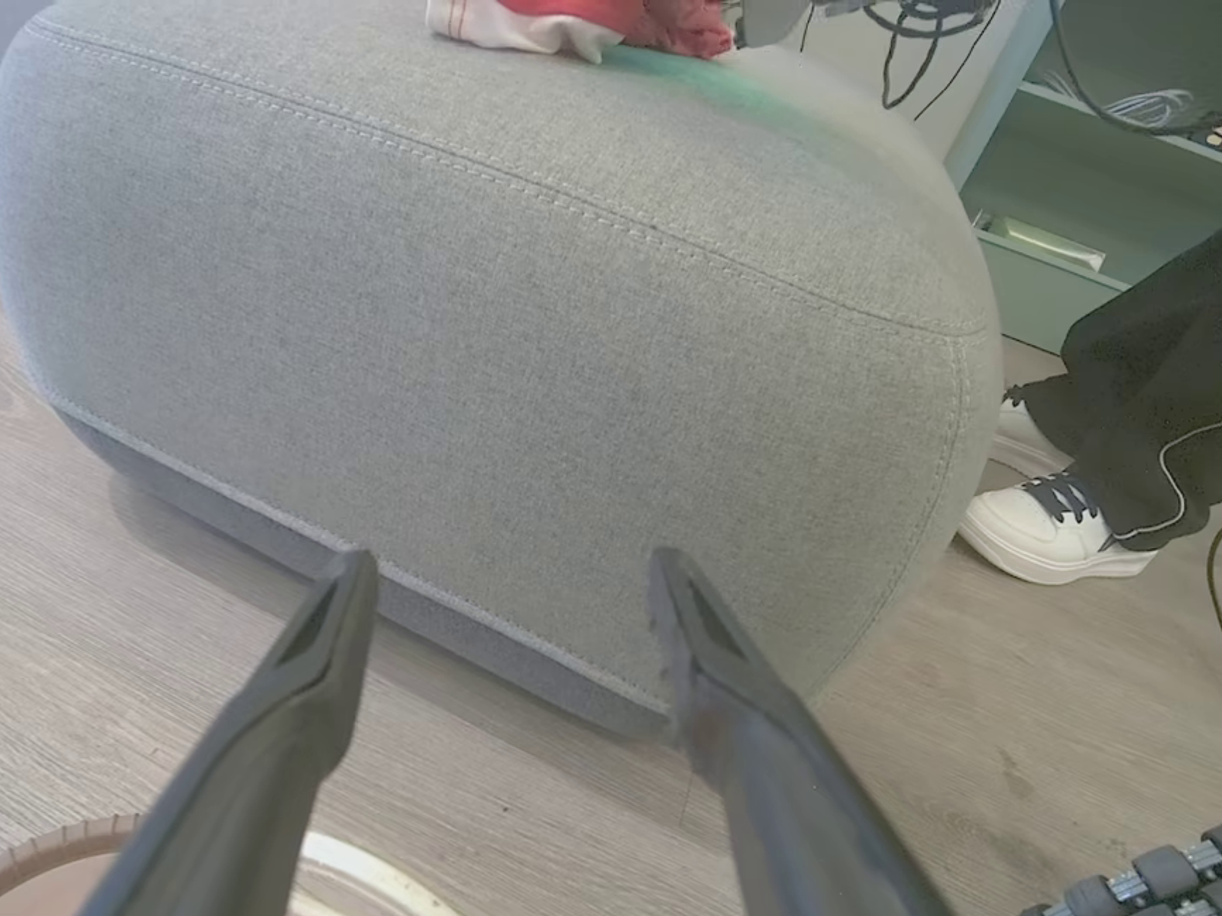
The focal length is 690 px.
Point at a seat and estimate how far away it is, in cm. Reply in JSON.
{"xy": [481, 323], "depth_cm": 29.3}
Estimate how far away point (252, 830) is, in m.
0.069
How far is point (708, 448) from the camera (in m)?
0.281
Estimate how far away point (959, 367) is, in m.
0.273
